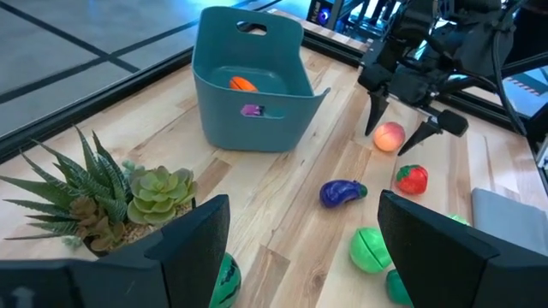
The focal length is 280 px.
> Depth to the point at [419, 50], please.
Somewhere near 450 millimeters.
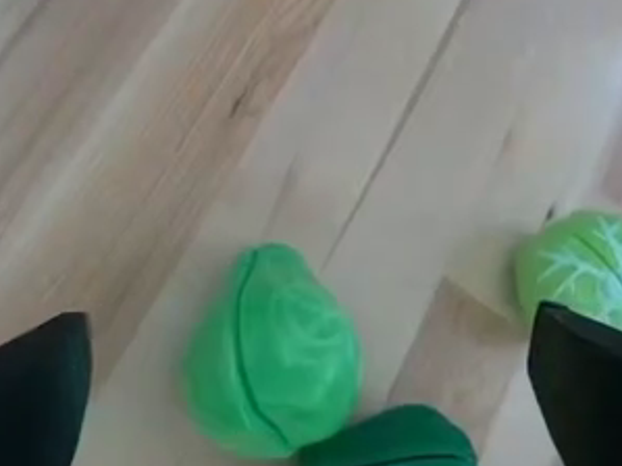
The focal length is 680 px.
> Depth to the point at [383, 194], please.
Somewhere near 245 millimeters.
